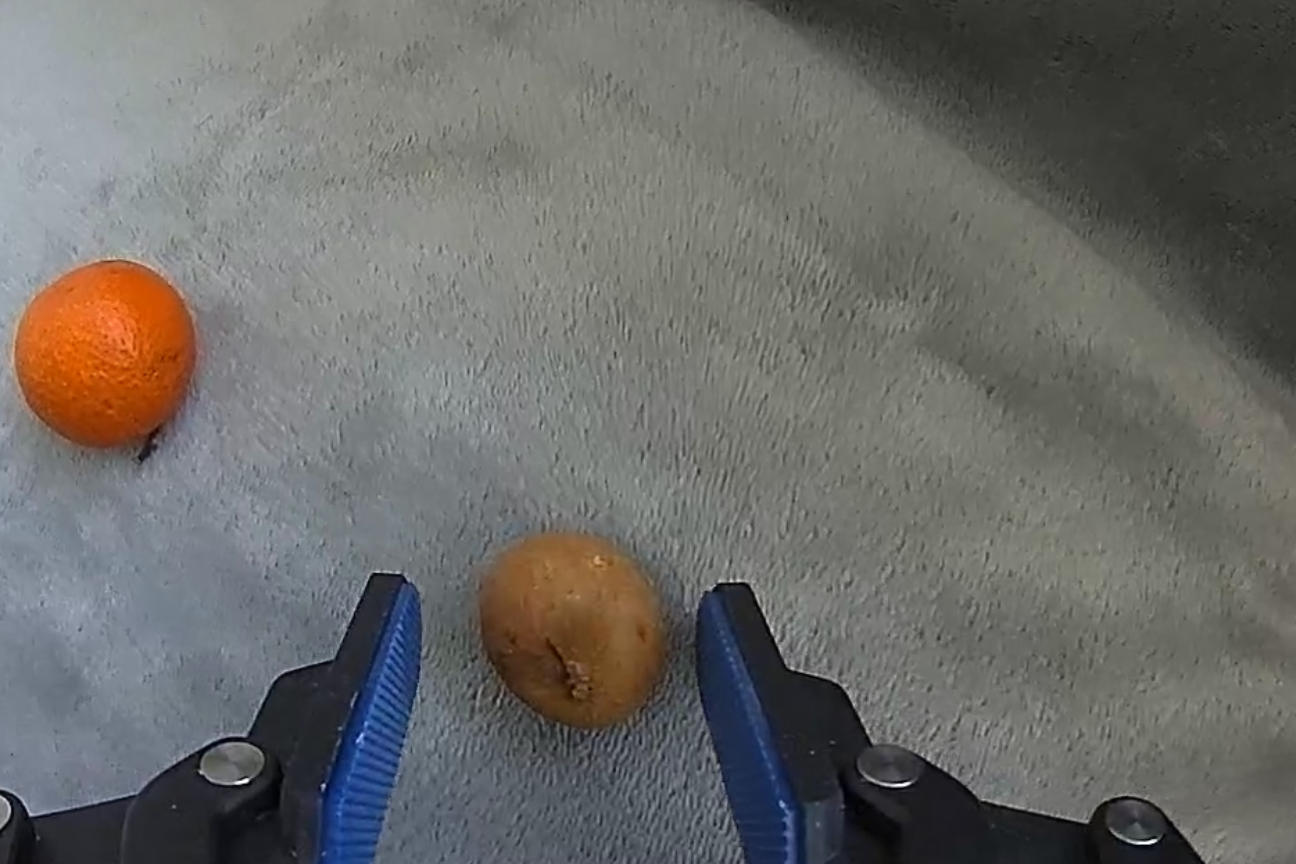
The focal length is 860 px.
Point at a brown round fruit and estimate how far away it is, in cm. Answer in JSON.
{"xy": [570, 615], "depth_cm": 11.4}
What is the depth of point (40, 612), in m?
0.15
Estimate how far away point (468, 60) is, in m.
0.17
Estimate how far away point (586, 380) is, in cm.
14.7
